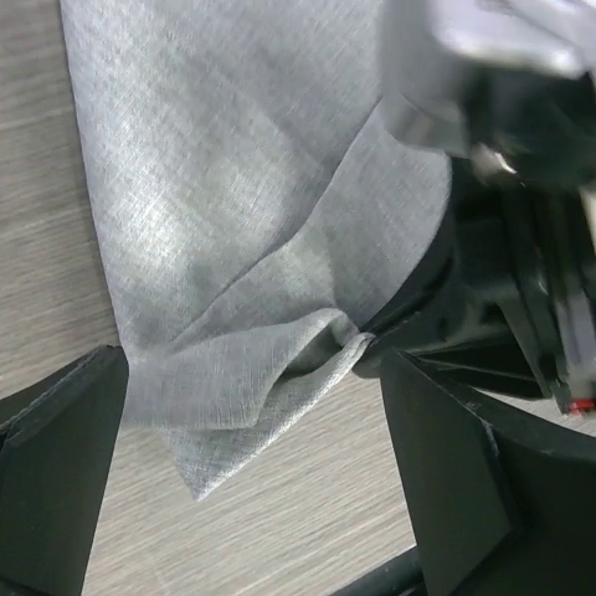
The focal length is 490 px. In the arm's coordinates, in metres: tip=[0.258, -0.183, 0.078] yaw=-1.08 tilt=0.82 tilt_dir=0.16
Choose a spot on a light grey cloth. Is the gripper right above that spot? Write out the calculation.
Light grey cloth: pixel (261, 214)
Where the gripper would land: (204, 326)
Offset right in the image: about 0.025 m
Offset up in the image: about 0.048 m
Image right, in the arm's axes = (cos(yaw), sin(yaw)) = (cos(-1.08), sin(-1.08)) = (0.471, -0.882)
Image up, in the arm's axes = (-sin(yaw), cos(yaw)) = (0.882, 0.471)
Move = offset right * image right + offset up * image up = 0.025 * (0.471, -0.882) + 0.048 * (0.882, 0.471) = (0.054, 0.001) m
Target = tip + move = (0.258, -0.183) + (0.054, 0.001) = (0.312, -0.182) m
Length of the move = sqrt(0.054^2 + 0.001^2) = 0.054 m
Lined up (within 0.02 m)? 0.054 >= 0.02, so no
